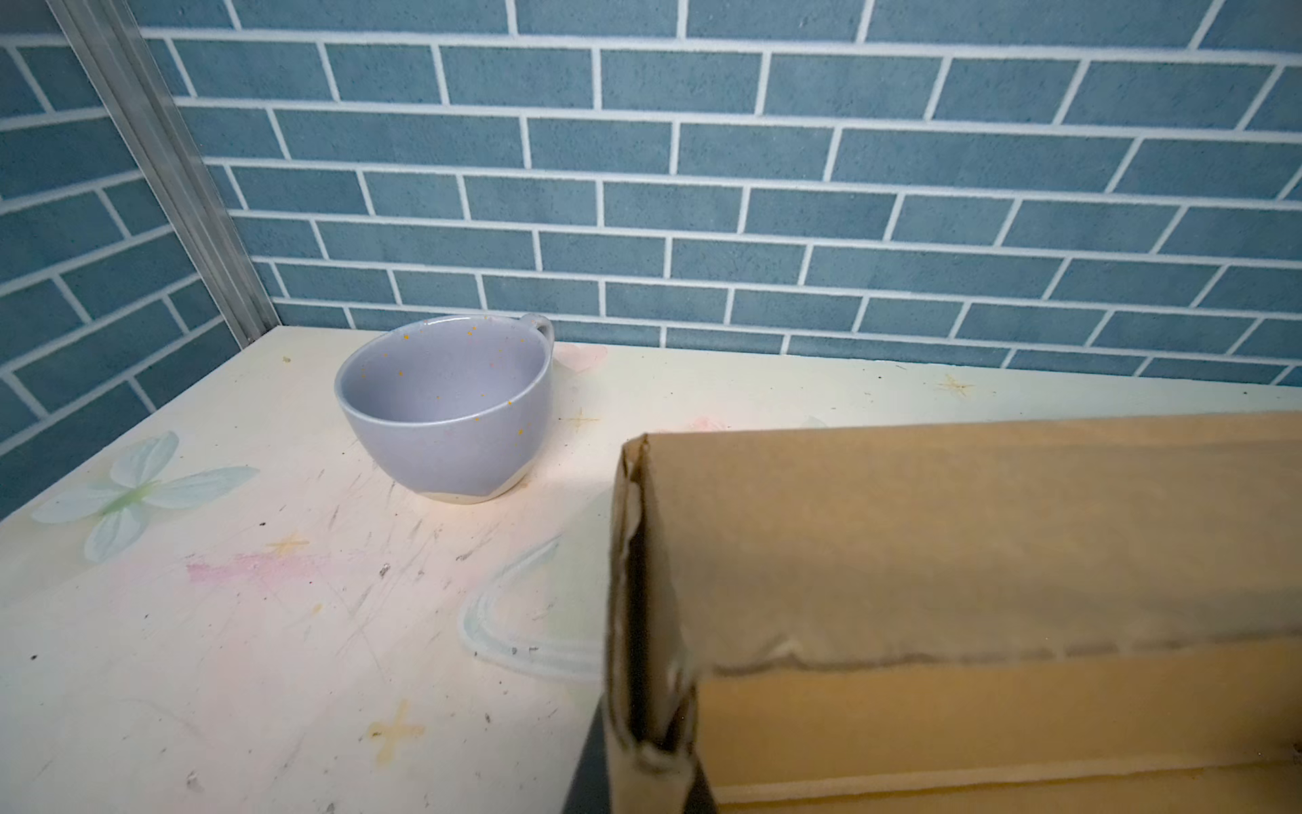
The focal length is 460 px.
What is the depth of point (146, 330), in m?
0.409
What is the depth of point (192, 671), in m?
0.207
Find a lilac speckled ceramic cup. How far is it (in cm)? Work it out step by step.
Location: (445, 391)
Endpoints: (443, 317), (448, 501)
Size in pixels = √((448 - 443)² + (501 - 317)²) = 184 px
Physical size ≈ 12.4 cm
Distance from the camera = focal length · physical size / size in pixels = 460 · 12.4 / 184 = 31.0 cm
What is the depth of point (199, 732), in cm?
18.9
